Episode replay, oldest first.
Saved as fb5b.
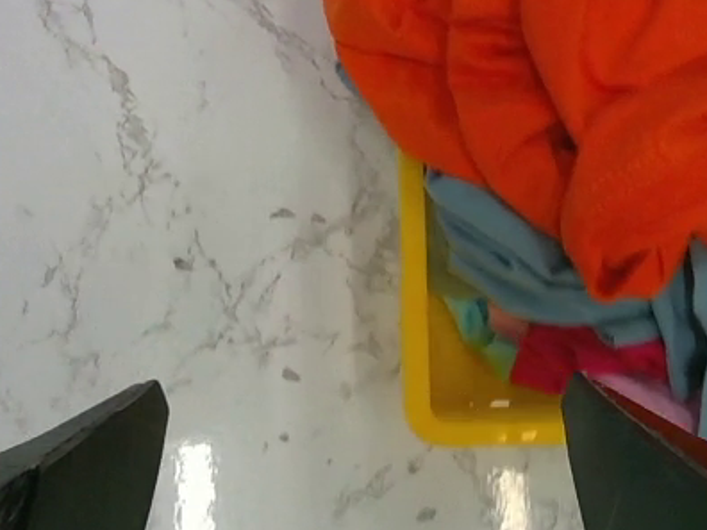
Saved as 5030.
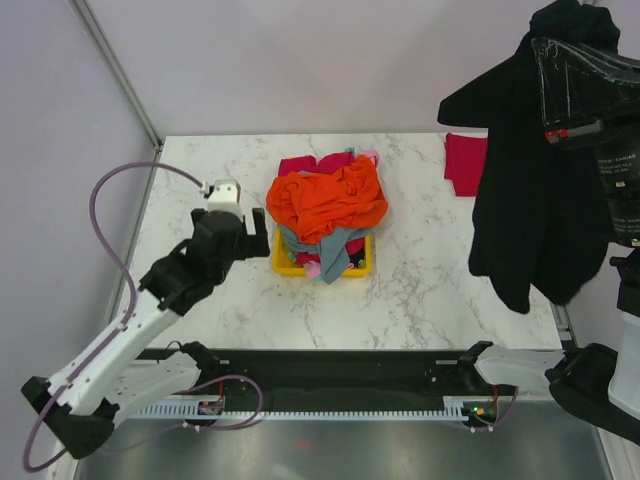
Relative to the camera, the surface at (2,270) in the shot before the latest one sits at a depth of 15.2 inches.
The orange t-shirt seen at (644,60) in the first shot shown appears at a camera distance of 11.2 inches.
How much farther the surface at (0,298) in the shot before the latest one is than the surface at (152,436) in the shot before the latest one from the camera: 9.5 inches.
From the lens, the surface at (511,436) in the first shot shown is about 12.5 inches away.
